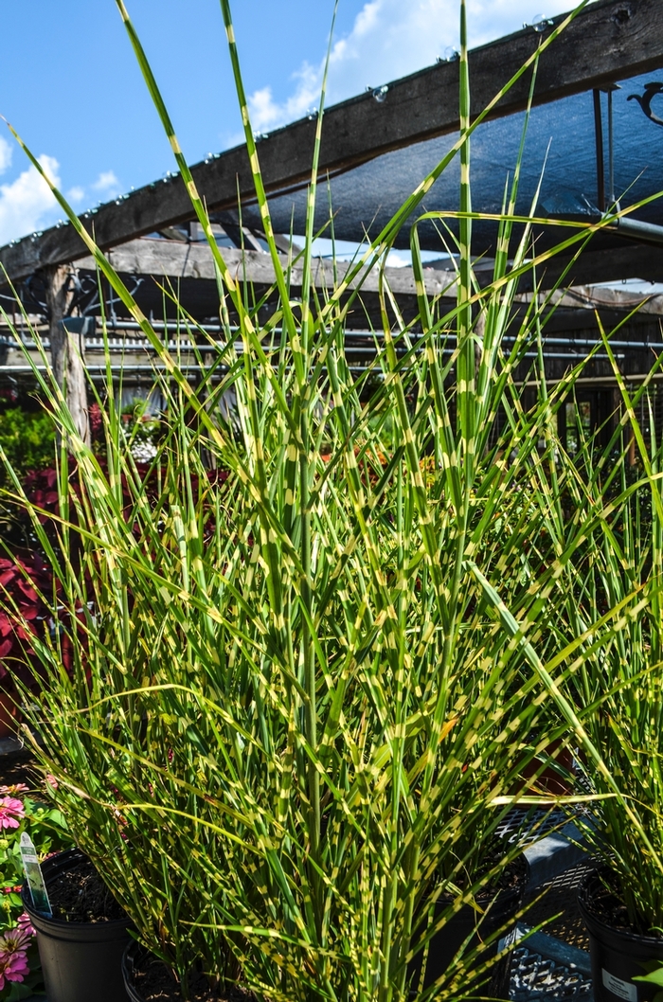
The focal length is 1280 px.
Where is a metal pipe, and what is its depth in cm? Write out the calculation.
Location: (599, 152)
Edge pixels: (595, 87), (602, 211)
Size in pixels = √((602 - 595)² + (211 - 87)²) = 124 px
True size ≈ 46.8 cm
Distance from the camera = focal length × true size / size in pixels = 1280 × 46.8 / 124 = 483.1 cm
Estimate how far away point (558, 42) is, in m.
3.936
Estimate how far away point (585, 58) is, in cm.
389.8
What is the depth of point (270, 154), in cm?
489.8
